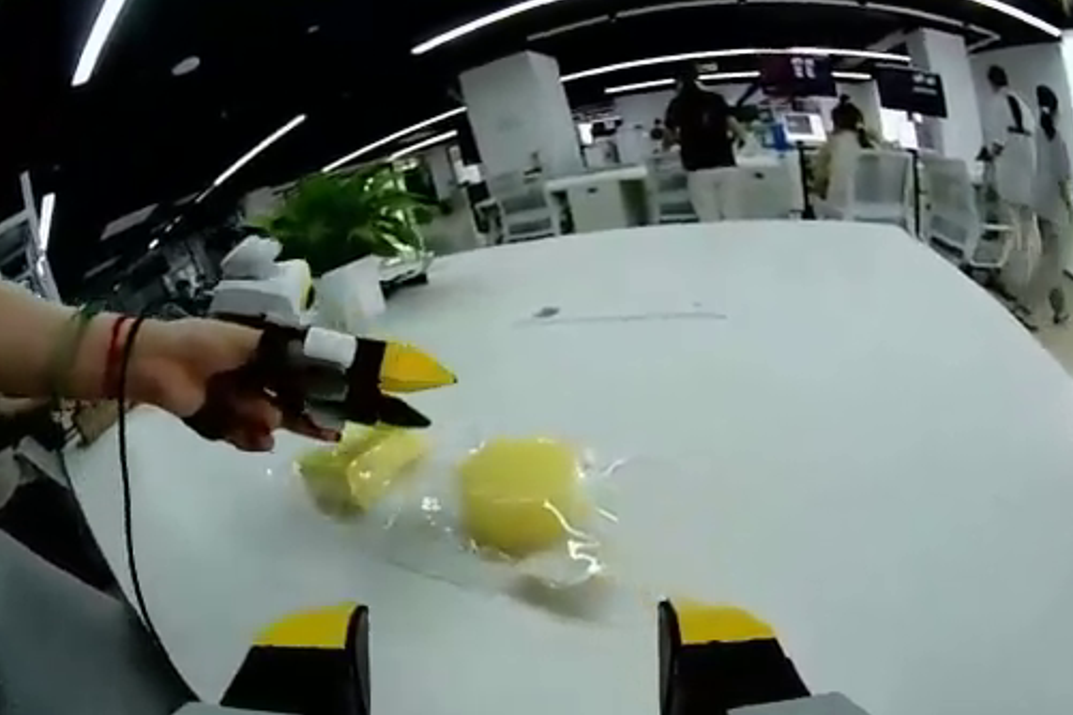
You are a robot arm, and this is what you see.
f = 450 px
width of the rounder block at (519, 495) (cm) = 7.8
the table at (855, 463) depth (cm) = 24.5
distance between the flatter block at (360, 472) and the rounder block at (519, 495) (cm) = 15.4
